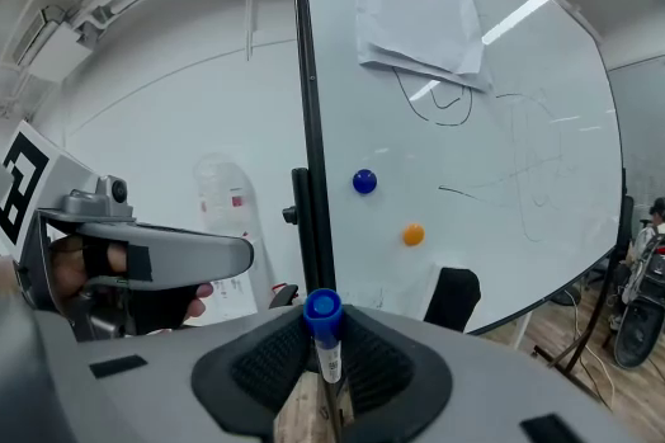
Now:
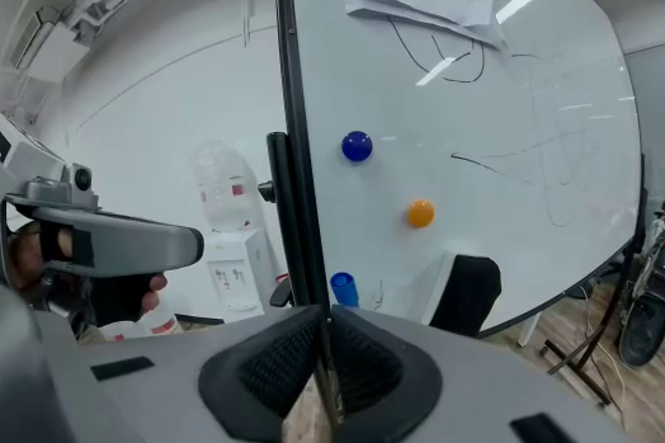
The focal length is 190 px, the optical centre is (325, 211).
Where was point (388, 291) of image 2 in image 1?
[387, 297]
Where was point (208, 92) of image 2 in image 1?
[210, 103]
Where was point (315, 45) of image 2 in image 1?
[332, 92]
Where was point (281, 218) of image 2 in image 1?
[301, 239]
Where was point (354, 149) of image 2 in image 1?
[362, 183]
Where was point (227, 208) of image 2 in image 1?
[227, 219]
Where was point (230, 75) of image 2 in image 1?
[232, 88]
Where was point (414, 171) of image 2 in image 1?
[409, 201]
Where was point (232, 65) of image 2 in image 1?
[235, 78]
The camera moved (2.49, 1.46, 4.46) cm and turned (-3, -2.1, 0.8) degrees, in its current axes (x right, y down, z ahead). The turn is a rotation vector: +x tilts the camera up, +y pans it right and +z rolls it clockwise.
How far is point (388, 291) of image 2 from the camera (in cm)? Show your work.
Match in image 1: (387, 297)
Lens distortion: too large to triangulate
Depth by eye ≈ 21.5 cm
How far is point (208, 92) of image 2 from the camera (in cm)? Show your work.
Match in image 1: (210, 103)
Lens distortion: too large to triangulate
Depth by eye ≈ 108.0 cm
